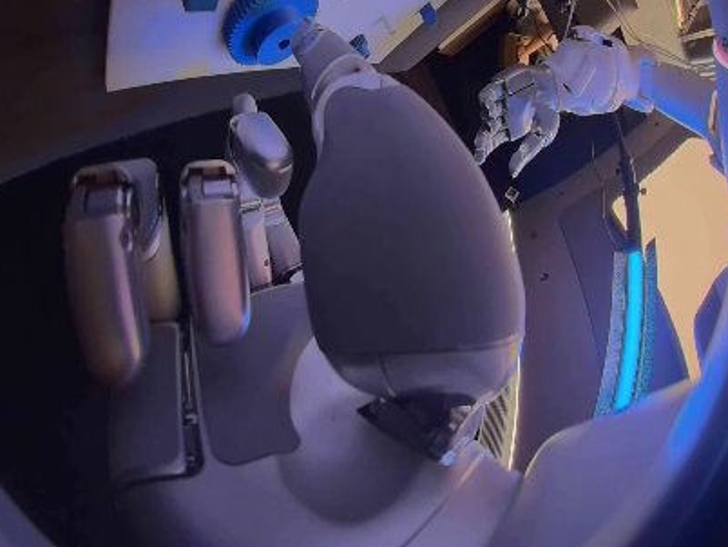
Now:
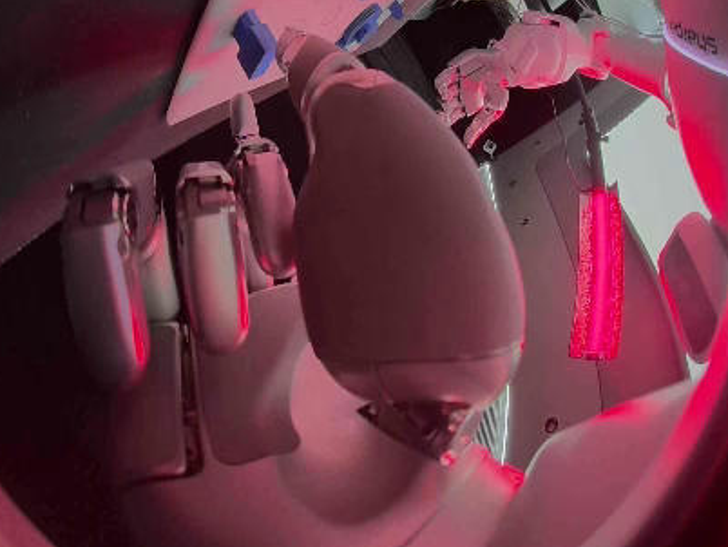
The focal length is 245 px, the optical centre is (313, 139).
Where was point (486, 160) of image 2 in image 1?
[507, 207]
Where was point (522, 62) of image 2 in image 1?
[578, 80]
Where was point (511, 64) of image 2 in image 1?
[565, 82]
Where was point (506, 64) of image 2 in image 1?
[558, 83]
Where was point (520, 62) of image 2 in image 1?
[576, 80]
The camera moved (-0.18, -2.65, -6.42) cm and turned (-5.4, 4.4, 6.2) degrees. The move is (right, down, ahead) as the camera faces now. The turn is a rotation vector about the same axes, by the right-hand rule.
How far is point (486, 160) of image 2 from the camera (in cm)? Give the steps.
In image 1: (507, 207)
Lens distortion: too large to triangulate
Depth ≈ 244.3 cm
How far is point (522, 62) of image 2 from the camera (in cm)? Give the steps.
In image 1: (578, 80)
Lens distortion: too large to triangulate
Depth ≈ 29.4 cm
